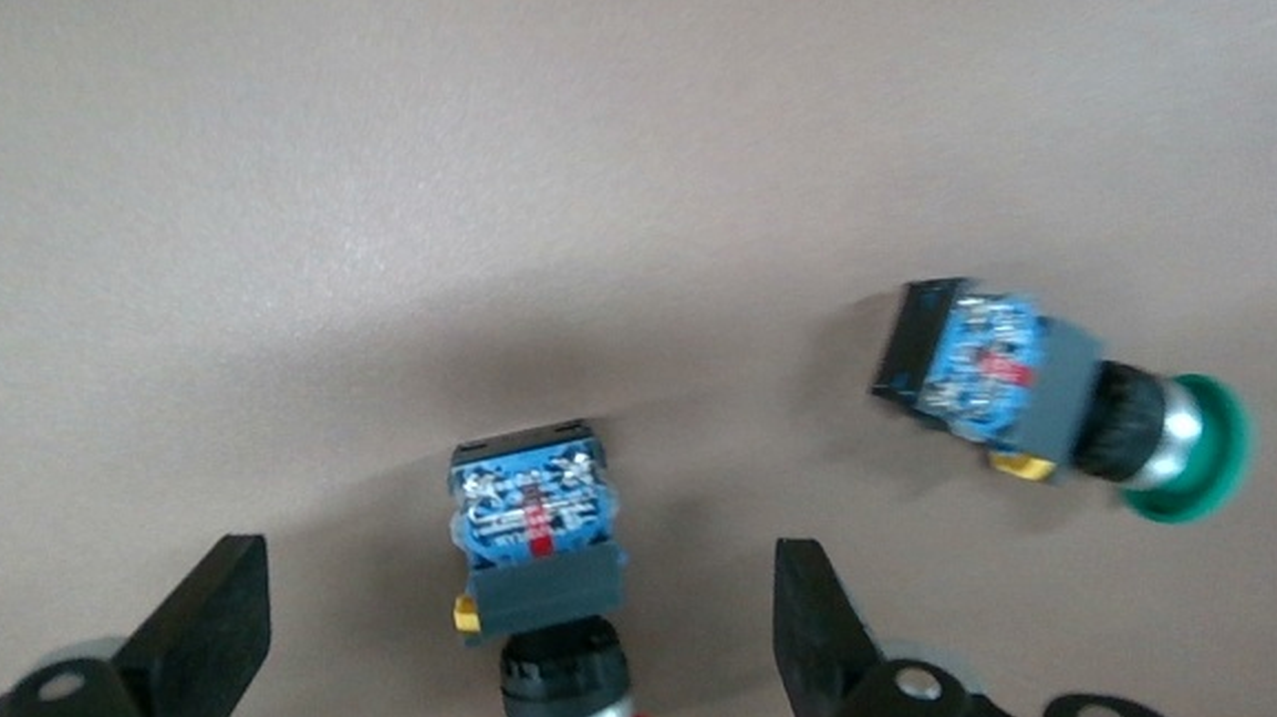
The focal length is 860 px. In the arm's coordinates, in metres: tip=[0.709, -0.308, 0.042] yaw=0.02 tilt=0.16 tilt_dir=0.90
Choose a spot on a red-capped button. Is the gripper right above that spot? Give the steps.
Red-capped button: pixel (538, 565)
Going straight down, the gripper lands at: (520, 519)
Gap right in the picture ≈ 0.004 m
Gap up in the picture ≈ -0.009 m
Picture right, in the arm's axes = (cos(yaw), sin(yaw)) = (cos(0.02), sin(0.02)) = (1.000, 0.020)
Picture up, in the arm's axes = (-sin(yaw), cos(yaw)) = (-0.020, 1.000)
Move = gap right × picture right + gap up × picture up = 0.004 × (1.000, 0.020) + (-0.009) × (-0.020, 1.000) = (0.004, -0.009) m
New position = tip + move = (0.709, -0.308) + (0.004, -0.009) = (0.713, -0.317) m
Length of the move = √(0.004² + (-0.009)²) = 0.010 m
Lined up (within 0.02 m)? 0.010 < 0.02, so yes
